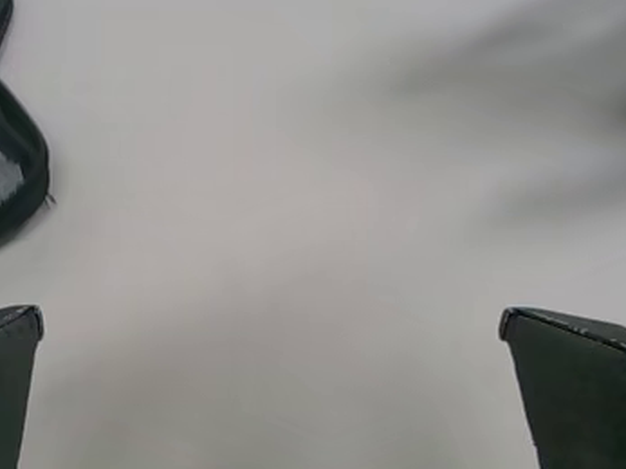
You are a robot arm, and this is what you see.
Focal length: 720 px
Does the camera see pixel column 15, row 67 at a greater distance than pixel column 518, row 363?
Answer:
Yes
Tell me how far into the scene pixel column 38, row 202 sits, measured from the camera. Report lengths in millimetres.
Answer:
217
Estimate depth: pixel column 64, row 220. Report lengths in millimetres.
Answer:
213
Measured from the camera, is pixel column 534, row 201 farther than pixel column 563, row 408?
Answer:
Yes
how far between pixel column 563, row 408 and pixel column 36, row 150
Report lengths in millimetres.
Answer:
189
depth of pixel column 36, row 150
Report lengths in millimetres.
Answer:
228
